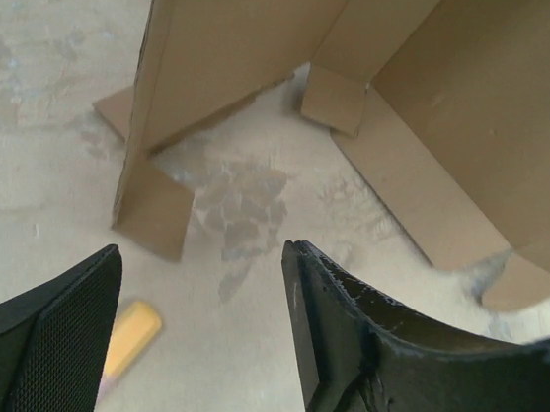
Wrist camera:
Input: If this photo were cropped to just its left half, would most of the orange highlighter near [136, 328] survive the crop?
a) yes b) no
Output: a)
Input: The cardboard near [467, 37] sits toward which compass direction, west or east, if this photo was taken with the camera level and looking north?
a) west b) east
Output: b)
